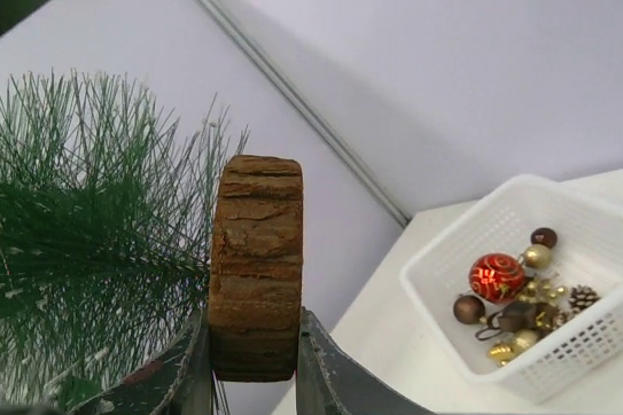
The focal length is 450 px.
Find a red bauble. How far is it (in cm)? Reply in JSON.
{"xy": [497, 278], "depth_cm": 65.3}
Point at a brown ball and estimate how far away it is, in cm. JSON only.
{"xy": [469, 310], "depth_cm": 68.5}
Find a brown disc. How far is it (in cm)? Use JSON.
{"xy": [255, 289], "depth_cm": 12.3}
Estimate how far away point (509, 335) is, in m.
0.63
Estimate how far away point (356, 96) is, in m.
0.99
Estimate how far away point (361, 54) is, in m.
0.89
